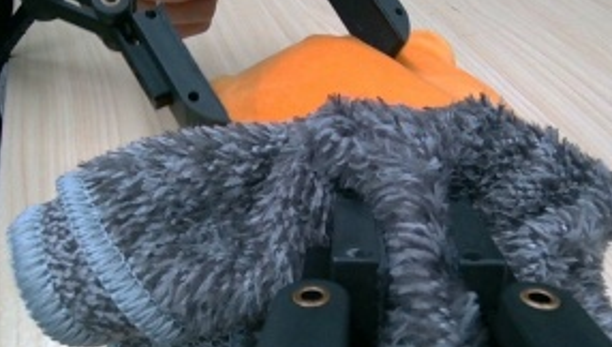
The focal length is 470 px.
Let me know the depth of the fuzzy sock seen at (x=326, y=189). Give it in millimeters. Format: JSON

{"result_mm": 91}

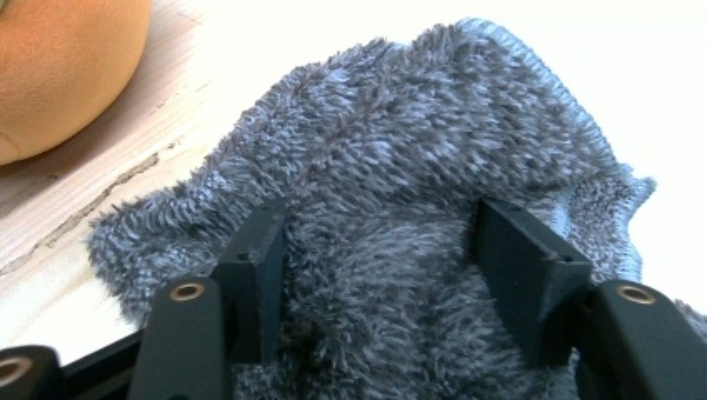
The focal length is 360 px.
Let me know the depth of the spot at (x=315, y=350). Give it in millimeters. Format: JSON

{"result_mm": 88}

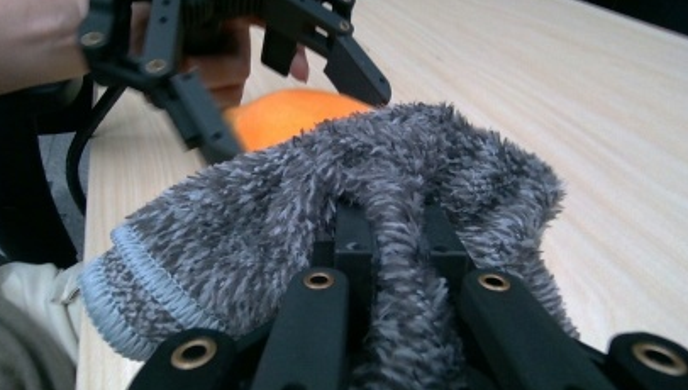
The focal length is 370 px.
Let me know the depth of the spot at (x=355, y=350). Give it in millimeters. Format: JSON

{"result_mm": 69}

